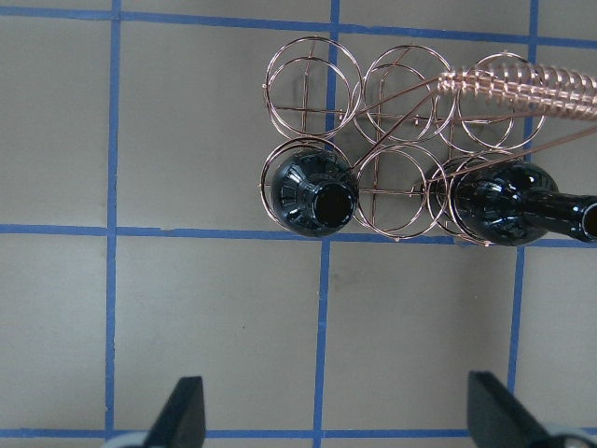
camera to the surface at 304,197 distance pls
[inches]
About 11.8 inches
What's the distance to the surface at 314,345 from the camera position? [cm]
About 50.8 centimetres
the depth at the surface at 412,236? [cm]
About 48.1 centimetres
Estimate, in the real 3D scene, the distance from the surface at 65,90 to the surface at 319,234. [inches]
About 13.4 inches
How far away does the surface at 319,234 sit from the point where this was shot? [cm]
About 34.4 centimetres
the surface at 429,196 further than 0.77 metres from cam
No
